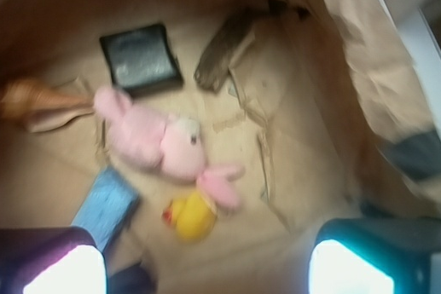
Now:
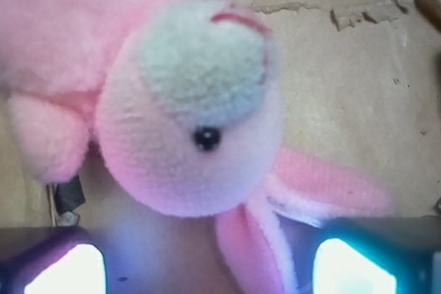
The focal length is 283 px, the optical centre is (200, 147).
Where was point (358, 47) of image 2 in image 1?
[223, 138]
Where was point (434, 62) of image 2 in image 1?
[257, 138]
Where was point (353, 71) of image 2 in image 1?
[222, 148]
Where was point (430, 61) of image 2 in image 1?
[255, 138]
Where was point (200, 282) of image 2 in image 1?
[173, 227]
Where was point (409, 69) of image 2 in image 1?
[245, 143]
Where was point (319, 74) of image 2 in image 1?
[208, 151]
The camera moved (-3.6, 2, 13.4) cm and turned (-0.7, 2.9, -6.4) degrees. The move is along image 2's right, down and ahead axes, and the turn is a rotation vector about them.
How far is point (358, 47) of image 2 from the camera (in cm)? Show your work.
Match in image 1: (223, 138)
Lens distortion: too large to triangulate
Depth by eye ≈ 7.5 cm
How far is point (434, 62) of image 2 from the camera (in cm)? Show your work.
Match in image 1: (257, 138)
Lens distortion: too large to triangulate
Depth by eye ≈ 7.7 cm
